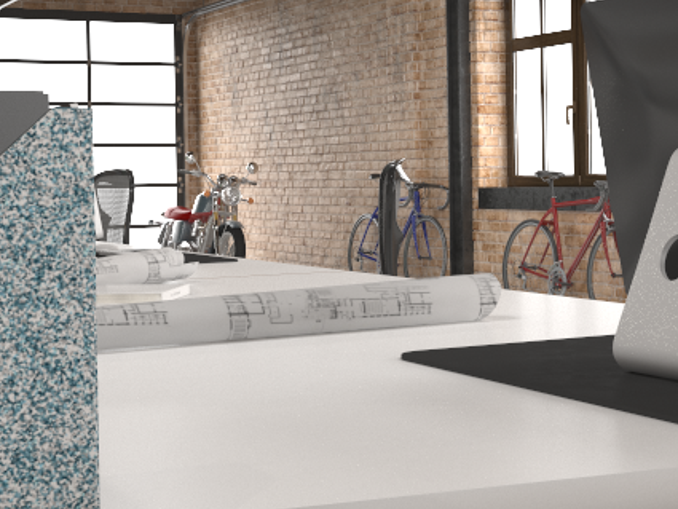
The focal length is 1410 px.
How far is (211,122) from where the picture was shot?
53.7ft

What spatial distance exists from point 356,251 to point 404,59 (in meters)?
2.02

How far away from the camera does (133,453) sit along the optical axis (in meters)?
1.34

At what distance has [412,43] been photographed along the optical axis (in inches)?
466

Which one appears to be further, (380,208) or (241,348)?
(380,208)

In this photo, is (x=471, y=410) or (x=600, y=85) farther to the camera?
(x=600, y=85)

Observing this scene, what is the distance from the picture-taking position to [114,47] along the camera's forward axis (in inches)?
644

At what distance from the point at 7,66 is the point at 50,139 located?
15549 mm

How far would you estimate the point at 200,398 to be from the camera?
1670 mm

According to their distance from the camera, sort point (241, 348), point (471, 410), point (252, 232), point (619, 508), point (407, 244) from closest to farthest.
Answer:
point (619, 508) → point (471, 410) → point (241, 348) → point (407, 244) → point (252, 232)

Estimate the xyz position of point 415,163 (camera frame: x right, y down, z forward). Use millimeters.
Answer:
(647, -769, 11888)

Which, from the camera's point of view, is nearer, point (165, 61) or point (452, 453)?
point (452, 453)

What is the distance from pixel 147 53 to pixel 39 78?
1.32 meters

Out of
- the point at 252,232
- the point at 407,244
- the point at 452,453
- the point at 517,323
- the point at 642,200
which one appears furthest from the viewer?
the point at 252,232

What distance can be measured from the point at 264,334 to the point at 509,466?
1.05 metres

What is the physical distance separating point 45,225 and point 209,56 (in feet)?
51.6

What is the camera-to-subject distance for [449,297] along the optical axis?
2.42 m

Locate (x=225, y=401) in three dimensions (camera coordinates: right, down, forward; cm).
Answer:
(-13, 17, 164)

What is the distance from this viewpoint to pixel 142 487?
1196 mm

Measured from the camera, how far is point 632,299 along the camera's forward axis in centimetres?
174

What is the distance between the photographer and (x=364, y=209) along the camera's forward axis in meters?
12.9

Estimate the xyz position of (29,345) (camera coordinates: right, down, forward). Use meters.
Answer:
(-0.18, 0.05, 0.84)

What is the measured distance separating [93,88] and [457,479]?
15512 millimetres
